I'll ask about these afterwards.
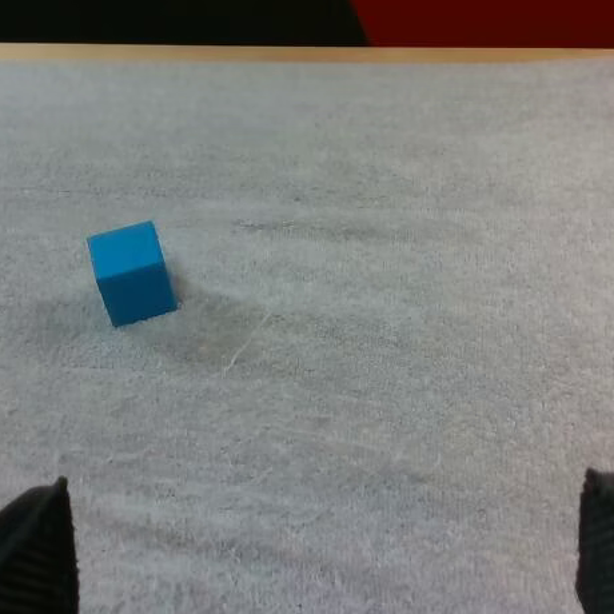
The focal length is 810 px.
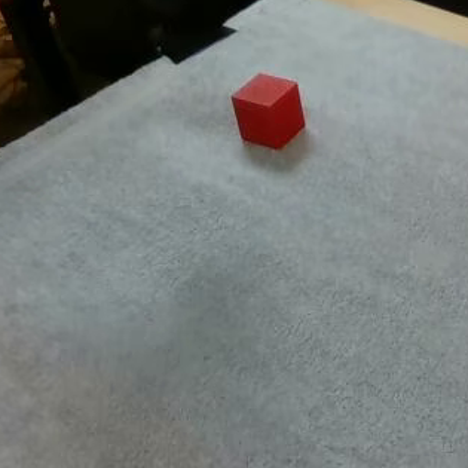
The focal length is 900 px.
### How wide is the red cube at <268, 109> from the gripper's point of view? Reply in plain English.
The red cube at <268, 109> has a width of 5.3 cm.

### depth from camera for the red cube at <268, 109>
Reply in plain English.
The camera is separated from the red cube at <268, 109> by 70.1 cm.

